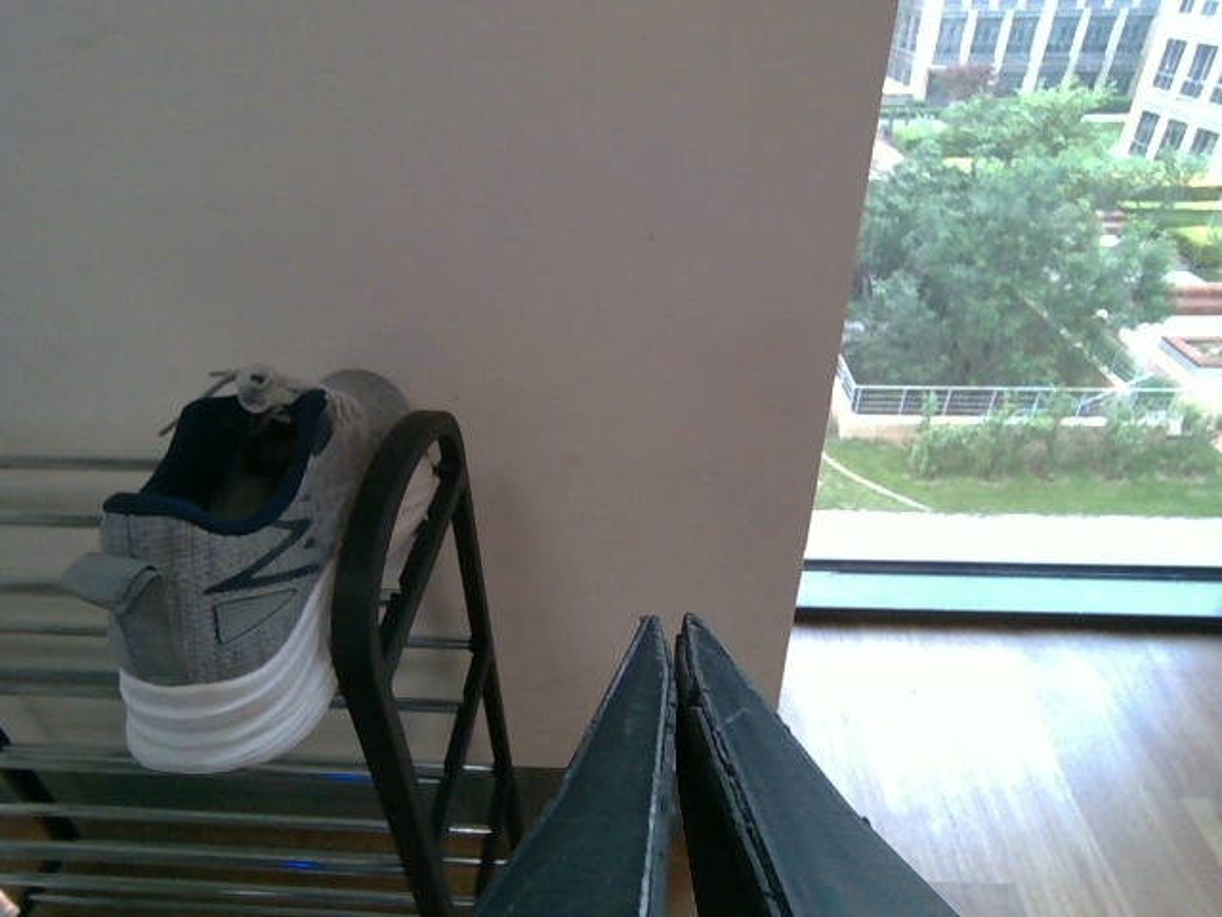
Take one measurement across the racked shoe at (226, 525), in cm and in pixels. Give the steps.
Real size ≈ 15.2 cm
Edges: (164, 769), (266, 369)
Size in pixels = √((266 - 164)² + (769 - 369)²) = 413 px
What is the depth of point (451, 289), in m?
0.447
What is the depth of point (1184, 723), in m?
0.877
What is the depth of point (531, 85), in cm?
39.1
